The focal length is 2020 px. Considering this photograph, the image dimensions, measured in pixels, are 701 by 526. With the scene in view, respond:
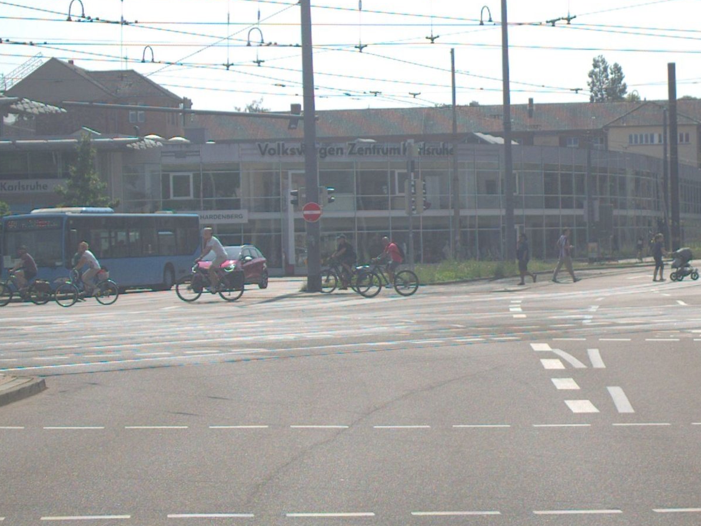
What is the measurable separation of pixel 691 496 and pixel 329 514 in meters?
2.40

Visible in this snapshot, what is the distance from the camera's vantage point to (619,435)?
16704 millimetres

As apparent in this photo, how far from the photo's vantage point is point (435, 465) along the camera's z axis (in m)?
14.1

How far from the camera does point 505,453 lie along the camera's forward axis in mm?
15124

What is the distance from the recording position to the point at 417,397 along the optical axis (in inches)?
815

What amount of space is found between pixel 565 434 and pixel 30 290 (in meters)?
46.1

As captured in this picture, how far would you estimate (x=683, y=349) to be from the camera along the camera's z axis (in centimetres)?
2757

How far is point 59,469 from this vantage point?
45.7 feet

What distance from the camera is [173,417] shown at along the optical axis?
18186 millimetres

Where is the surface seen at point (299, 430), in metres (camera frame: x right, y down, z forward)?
(-0.42, 1.40, 16.90)

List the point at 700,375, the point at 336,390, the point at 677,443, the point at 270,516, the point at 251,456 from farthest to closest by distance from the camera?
the point at 700,375 > the point at 336,390 > the point at 677,443 > the point at 251,456 > the point at 270,516

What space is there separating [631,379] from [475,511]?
11.5 meters

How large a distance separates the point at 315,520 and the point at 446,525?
0.75 m

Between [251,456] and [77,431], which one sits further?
[77,431]

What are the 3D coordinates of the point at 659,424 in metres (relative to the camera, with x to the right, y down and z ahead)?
(2.72, 1.41, 17.71)

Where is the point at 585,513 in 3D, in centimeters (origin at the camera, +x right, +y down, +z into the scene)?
(135, 143, 1158)

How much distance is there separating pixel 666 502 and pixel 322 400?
8.45 m

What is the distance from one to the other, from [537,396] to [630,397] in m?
0.96

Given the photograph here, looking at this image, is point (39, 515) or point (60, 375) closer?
point (39, 515)

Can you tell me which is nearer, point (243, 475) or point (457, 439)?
point (243, 475)

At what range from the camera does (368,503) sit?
39.6ft

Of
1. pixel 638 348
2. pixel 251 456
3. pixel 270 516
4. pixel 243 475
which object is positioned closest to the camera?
pixel 270 516

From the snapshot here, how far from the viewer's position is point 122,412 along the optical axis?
18913mm
